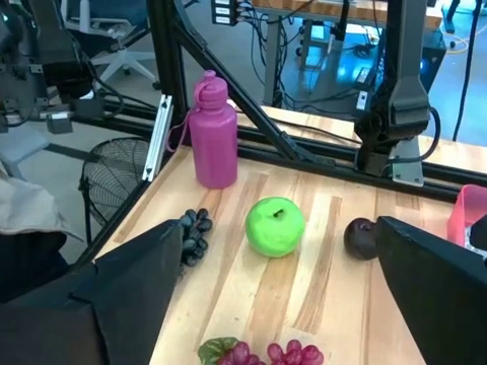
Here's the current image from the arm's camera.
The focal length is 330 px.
Which of the gripper's sides, left or right, faces away from the green leaf from the wrist camera's view? right
If the gripper must move toward the green leaf, should it shift left or right in this view? left
In a Cartesian frame with y pointing up over the image, would subtracting the y of the green leaf from the y of the green apple give a negative or positive number? positive
